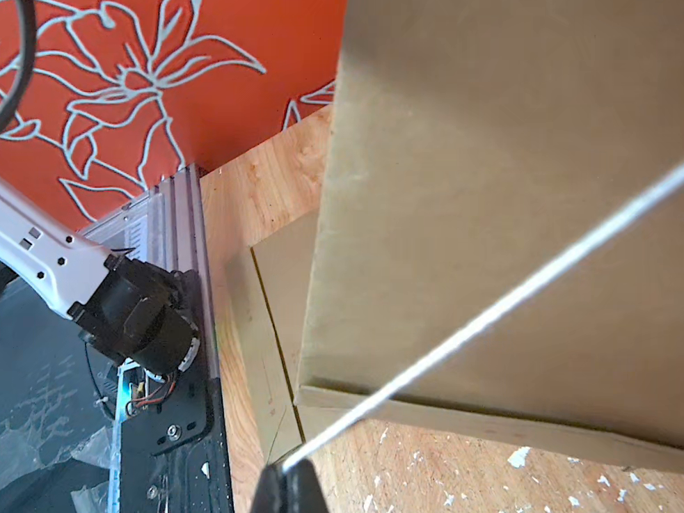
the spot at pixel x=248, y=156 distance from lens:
669 mm
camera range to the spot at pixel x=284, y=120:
723 mm
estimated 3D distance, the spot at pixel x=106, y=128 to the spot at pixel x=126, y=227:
143 mm
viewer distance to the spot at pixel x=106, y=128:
637 mm
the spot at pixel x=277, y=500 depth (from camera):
83 mm
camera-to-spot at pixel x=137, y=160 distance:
687 mm
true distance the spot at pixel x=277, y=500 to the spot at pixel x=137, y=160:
702 mm
